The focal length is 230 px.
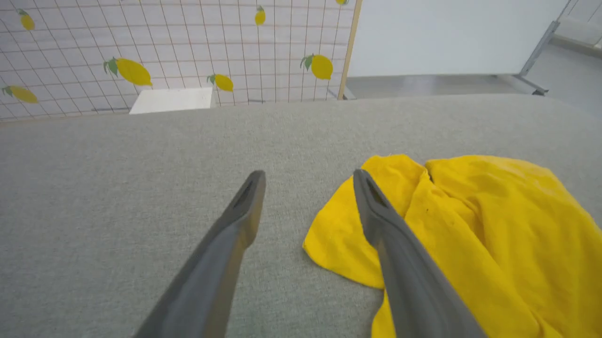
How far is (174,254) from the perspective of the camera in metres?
0.153

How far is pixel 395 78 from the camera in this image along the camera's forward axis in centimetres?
114.3

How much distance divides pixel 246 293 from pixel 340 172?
12.9 cm

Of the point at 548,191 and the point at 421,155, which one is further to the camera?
the point at 421,155

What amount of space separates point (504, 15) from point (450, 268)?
142.5 cm

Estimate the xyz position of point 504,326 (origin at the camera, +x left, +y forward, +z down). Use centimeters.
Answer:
(-10.6, 11.2, 8.7)

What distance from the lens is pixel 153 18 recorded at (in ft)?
1.973

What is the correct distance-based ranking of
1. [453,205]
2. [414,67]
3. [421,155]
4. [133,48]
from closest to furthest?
[453,205] → [421,155] → [133,48] → [414,67]

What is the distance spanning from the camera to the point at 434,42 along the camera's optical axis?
3.399ft

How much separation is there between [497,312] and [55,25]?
0.970 metres

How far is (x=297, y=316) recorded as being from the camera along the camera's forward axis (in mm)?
134

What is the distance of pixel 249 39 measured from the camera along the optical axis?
0.694m

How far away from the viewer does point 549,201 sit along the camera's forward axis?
15.1cm

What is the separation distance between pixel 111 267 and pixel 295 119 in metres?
0.225

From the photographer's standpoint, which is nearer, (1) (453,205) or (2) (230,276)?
(2) (230,276)

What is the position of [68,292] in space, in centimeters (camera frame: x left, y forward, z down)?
(14.3, 13.2, 8.2)

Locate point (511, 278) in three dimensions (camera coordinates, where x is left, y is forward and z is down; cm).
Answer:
(-12.9, 13.3, 7.2)

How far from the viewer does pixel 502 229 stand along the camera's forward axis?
5.83 inches

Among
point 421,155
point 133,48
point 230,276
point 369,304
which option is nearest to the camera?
point 230,276

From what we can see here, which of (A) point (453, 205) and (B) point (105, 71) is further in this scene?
(B) point (105, 71)

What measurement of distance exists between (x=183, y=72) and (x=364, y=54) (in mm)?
738

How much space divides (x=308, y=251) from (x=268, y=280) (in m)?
0.032

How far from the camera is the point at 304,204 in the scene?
19.0 centimetres
